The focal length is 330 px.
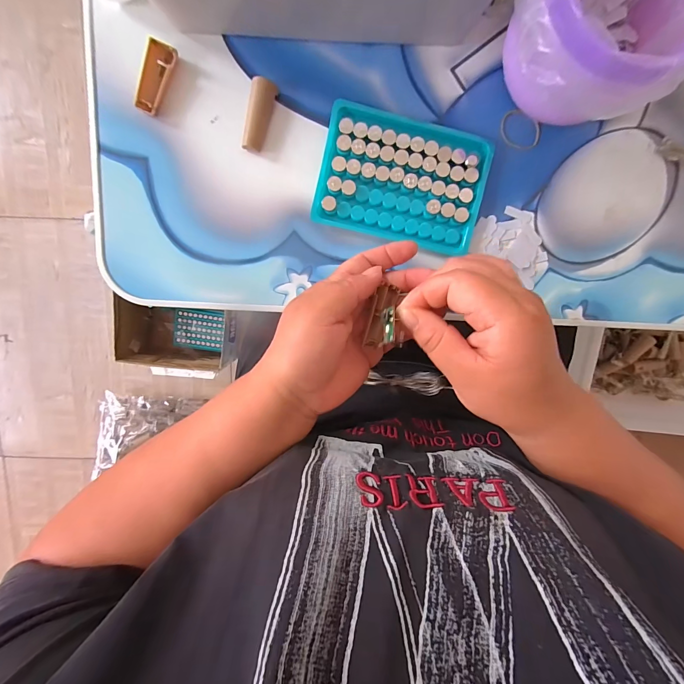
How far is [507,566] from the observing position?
154mm

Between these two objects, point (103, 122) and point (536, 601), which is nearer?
point (536, 601)

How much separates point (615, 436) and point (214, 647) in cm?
24.5

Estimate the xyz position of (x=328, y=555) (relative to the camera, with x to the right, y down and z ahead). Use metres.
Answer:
(-0.006, 0.100, 0.152)

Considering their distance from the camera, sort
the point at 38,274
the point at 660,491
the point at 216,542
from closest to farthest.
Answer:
1. the point at 216,542
2. the point at 660,491
3. the point at 38,274

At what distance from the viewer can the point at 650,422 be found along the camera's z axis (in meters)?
0.612

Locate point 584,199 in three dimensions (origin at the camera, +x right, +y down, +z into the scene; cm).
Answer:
(20.6, -12.0, 27.6)

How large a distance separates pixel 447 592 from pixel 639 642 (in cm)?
7.4

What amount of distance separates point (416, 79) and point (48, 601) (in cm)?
42.3

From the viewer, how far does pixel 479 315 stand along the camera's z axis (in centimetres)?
17.5

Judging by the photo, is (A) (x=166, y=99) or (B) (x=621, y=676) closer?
(B) (x=621, y=676)

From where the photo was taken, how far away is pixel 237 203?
0.880 ft

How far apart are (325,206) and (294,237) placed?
3.6 cm

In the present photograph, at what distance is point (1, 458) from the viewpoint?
2.773 feet

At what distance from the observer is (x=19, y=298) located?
0.803 metres

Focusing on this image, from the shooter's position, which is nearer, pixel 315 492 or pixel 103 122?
pixel 315 492

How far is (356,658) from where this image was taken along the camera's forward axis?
0.435 ft

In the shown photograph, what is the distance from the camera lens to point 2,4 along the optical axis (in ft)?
2.367

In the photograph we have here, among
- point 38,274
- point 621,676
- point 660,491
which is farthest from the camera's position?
point 38,274

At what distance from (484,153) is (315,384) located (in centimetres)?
22.7

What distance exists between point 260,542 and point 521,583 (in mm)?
124

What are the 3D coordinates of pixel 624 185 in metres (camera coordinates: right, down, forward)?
(0.238, -0.132, 0.276)

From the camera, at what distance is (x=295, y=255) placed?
27.6 cm
